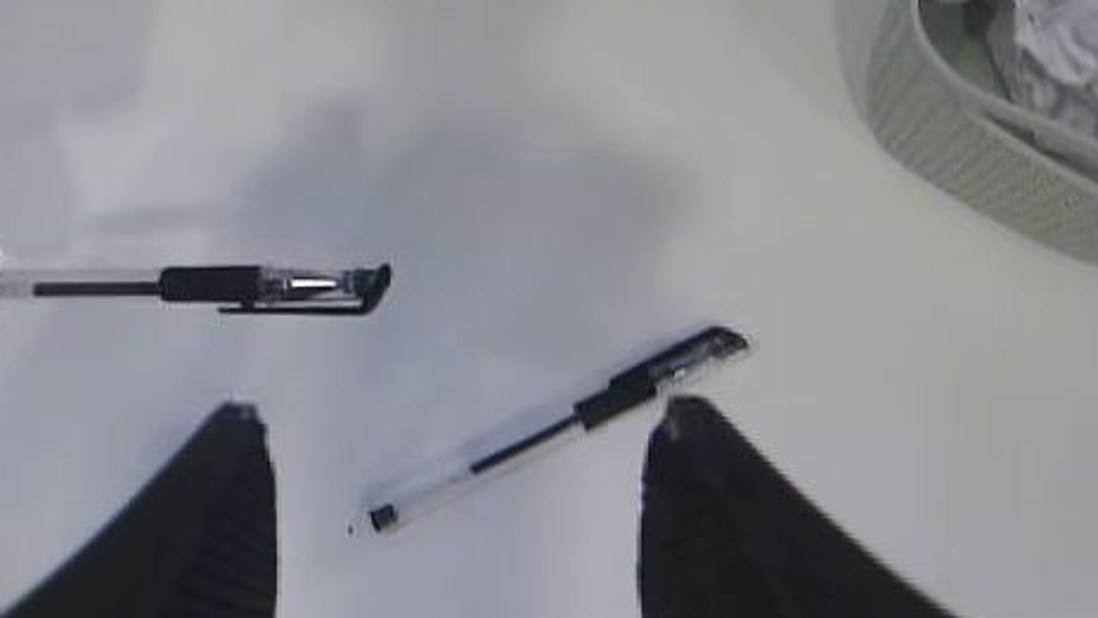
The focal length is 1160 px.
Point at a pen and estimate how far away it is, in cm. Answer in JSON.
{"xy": [642, 382], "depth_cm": 42.5}
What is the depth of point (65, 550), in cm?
41.5
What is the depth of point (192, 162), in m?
0.463
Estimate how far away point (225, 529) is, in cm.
9.6
